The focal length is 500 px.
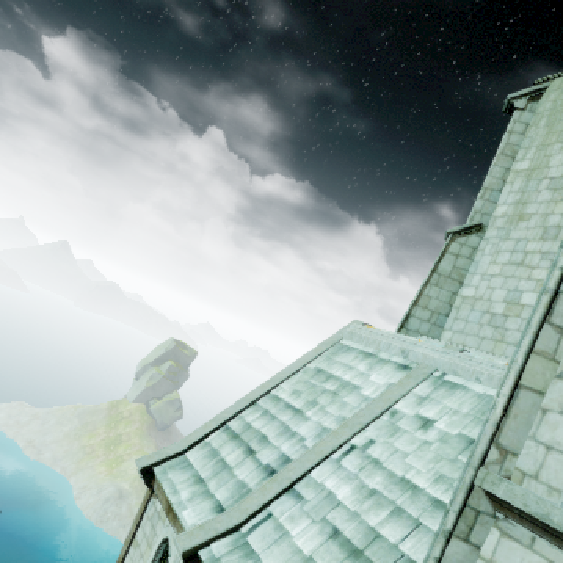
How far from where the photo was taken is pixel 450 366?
1114cm

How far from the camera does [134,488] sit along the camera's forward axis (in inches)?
2870

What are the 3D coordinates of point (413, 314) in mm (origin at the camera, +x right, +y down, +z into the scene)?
(3914, 1079, 14869)

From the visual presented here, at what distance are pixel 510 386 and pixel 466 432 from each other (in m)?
4.47

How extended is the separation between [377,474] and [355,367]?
4.14 meters

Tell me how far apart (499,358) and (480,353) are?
58 centimetres

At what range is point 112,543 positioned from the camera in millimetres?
64630

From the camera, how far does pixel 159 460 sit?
41.5 feet

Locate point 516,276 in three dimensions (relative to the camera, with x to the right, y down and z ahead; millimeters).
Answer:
(6176, -24, 13272)

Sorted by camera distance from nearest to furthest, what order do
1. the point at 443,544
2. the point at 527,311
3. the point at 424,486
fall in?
the point at 443,544, the point at 424,486, the point at 527,311

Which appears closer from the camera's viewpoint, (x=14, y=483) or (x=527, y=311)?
(x=527, y=311)

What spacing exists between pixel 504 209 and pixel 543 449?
11.1 metres

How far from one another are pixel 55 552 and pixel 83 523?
5533 mm

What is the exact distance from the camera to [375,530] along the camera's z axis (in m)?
7.98

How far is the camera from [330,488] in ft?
30.8

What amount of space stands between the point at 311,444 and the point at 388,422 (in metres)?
1.80

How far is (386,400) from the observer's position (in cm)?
1110

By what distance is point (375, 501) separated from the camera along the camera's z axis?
8596mm

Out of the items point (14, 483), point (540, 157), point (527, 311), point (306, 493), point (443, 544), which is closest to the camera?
point (443, 544)

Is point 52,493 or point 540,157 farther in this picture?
point 52,493

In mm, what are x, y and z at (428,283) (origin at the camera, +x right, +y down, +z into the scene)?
(4373, 158, 14975)

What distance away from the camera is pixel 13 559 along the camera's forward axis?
2331 inches

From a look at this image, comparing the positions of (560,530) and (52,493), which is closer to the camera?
(560,530)
